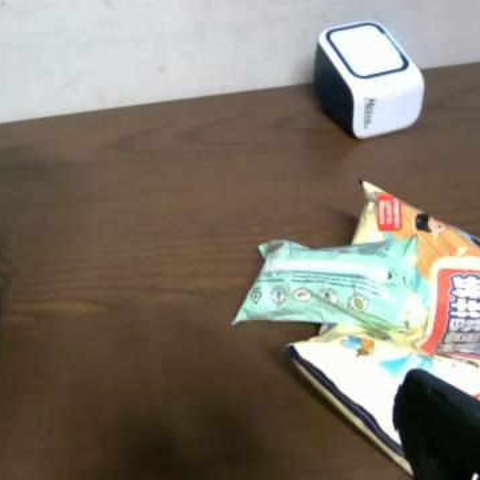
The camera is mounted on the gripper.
Q1. How much more forward travel do the fingers need to be level with the green packet at 350,284?
A1. About 17.1 centimetres.

Q2. Relative to the hand, does the green packet at 350,284 fall on the left or right?
A2. Right.

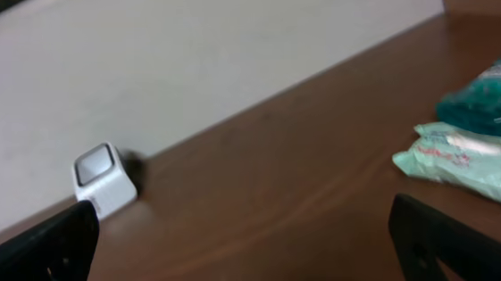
Q3. How much more forward travel do the fingers need to be level with the small greenish packet at 455,156?
A3. About 16.0 centimetres.

Q4. Relative to the hand, does the small greenish packet at 455,156 fall on the left or right?
A4. Right.

